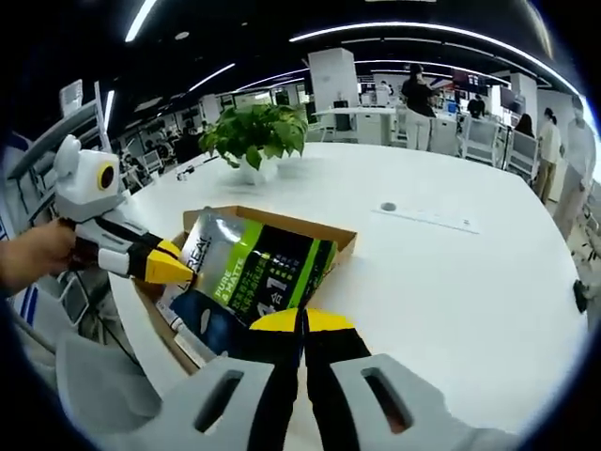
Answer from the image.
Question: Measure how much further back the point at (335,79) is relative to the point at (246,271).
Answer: about 4.223 meters

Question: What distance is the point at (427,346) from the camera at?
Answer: about 0.187 meters

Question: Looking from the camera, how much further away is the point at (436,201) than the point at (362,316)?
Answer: about 0.195 meters

